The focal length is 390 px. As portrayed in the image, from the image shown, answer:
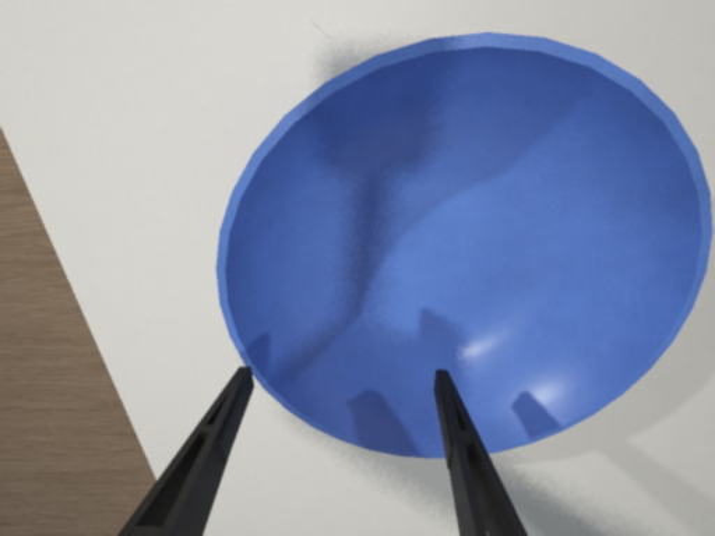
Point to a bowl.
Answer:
(464, 243)

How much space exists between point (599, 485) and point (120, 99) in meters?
0.312

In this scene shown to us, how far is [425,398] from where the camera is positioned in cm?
17.8

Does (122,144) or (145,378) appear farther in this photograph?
(145,378)

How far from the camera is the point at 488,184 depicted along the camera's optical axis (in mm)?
146

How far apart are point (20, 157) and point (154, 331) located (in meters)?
0.088

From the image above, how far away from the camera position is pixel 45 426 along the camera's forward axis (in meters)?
1.397

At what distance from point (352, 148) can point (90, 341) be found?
4.520ft

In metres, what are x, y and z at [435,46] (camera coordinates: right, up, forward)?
(0.019, 0.054, 0.095)

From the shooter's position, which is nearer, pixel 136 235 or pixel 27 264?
pixel 136 235

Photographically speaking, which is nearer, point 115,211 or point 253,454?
point 115,211

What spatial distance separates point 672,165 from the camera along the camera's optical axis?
111mm

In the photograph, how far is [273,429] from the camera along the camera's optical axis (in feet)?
0.717

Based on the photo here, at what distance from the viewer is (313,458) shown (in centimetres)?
23.0

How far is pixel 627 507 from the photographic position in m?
0.244

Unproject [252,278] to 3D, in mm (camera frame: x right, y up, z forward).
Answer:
(-38, -4, 141)

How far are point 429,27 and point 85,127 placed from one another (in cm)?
12.7

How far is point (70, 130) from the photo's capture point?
0.144 metres
